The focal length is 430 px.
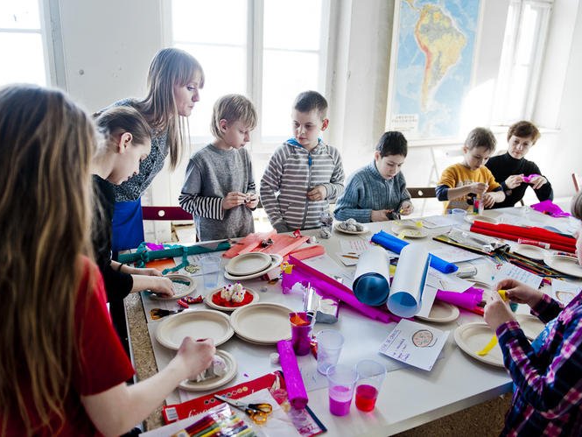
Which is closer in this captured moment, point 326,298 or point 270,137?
point 326,298

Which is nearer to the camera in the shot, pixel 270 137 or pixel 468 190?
pixel 468 190

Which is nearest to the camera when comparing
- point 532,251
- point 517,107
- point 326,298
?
point 326,298

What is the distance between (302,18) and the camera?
3.93 metres

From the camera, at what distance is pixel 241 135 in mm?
2015

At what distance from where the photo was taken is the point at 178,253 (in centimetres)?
168

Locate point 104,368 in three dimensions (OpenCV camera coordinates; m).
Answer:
(-0.30, 0.24, 0.70)

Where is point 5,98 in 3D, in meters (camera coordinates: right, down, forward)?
(-0.44, -0.19, 0.67)

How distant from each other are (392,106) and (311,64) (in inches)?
34.5

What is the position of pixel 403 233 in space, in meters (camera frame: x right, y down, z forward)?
(0.53, 0.07, 2.04)

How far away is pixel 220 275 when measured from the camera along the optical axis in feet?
5.07

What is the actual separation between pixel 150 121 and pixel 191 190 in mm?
356

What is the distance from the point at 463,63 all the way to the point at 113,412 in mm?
4580

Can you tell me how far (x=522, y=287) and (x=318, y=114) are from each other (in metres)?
1.29

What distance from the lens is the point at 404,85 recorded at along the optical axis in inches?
163

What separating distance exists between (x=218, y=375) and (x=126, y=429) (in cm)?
27

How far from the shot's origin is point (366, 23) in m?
3.81

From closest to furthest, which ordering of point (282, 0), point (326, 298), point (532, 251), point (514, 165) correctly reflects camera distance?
point (326, 298)
point (532, 251)
point (514, 165)
point (282, 0)

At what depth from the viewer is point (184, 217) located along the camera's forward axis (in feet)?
7.10

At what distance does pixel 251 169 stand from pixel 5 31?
228cm

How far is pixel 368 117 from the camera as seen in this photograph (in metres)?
4.11

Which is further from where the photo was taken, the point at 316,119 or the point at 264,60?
the point at 264,60

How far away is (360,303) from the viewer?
1.33 meters
